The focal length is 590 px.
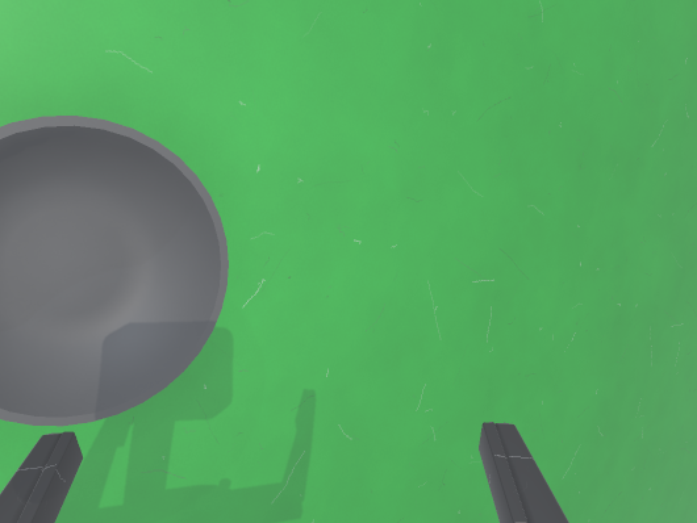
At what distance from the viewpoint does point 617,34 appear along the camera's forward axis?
14.53 inches

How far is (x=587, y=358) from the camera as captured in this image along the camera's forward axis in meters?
0.414

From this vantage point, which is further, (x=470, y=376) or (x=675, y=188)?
(x=675, y=188)

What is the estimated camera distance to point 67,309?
0.206m

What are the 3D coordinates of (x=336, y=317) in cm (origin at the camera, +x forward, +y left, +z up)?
(28.0, 0.6, -2.7)

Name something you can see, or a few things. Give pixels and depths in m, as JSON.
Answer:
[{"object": "bowl", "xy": [63, 270], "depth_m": 0.203}]

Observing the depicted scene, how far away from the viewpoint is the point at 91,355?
0.207m

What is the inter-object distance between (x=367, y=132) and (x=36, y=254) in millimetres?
149

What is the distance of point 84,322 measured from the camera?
210 mm

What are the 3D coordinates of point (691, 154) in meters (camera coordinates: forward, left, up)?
(0.447, -0.257, 0.080)

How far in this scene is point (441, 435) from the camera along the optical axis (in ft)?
1.113

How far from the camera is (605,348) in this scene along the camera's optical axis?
0.426 metres

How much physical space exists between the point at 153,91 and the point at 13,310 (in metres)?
0.091

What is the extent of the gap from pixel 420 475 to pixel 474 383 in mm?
62

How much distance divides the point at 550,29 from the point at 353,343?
20.8 centimetres

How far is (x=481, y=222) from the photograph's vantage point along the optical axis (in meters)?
0.328
